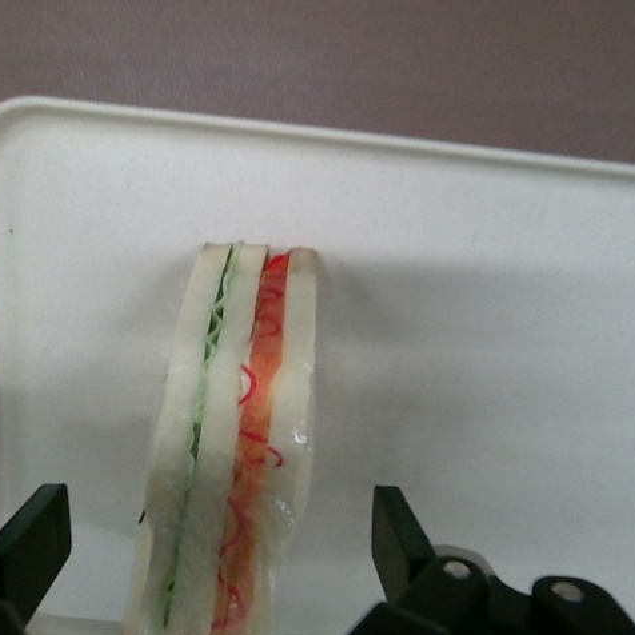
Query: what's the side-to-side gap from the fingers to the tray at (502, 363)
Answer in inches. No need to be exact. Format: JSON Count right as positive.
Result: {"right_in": 5}
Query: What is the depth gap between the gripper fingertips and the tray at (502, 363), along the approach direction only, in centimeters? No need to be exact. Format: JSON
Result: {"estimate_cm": 6}
